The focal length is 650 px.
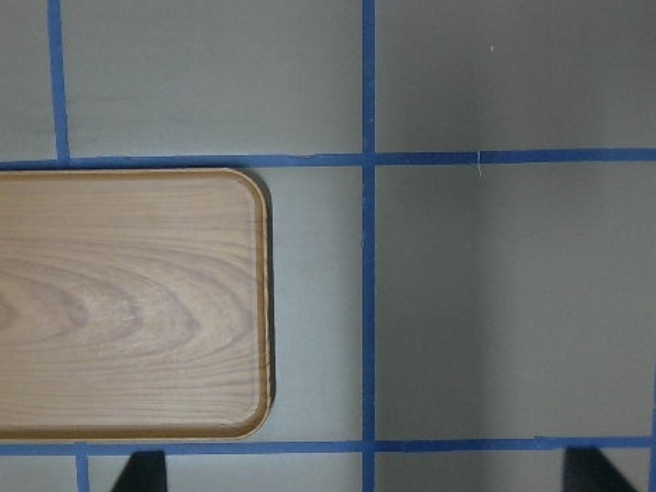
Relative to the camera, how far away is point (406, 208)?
20.42 inches

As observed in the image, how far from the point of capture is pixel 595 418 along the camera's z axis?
548 millimetres

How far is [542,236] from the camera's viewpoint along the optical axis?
1.718 ft

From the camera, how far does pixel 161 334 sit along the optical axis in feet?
1.737

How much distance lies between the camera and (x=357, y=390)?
1.775ft

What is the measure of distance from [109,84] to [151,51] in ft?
0.139

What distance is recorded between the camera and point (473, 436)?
549 mm

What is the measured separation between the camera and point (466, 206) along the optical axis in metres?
0.519

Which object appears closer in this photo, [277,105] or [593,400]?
[277,105]

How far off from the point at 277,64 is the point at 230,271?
169mm

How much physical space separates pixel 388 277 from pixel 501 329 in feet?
0.337

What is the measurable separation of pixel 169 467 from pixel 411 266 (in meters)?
0.265

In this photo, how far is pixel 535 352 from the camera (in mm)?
538

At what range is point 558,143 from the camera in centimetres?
51.2

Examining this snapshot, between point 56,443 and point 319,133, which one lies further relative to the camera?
point 56,443

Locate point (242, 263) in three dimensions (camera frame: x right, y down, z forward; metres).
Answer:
(-0.069, 0.014, 0.522)

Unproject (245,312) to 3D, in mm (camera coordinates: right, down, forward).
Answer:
(-67, 54, 528)

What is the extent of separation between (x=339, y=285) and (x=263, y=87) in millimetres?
169

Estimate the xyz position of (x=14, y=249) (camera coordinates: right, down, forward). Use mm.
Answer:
(-253, 3, 517)

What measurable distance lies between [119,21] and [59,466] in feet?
1.215
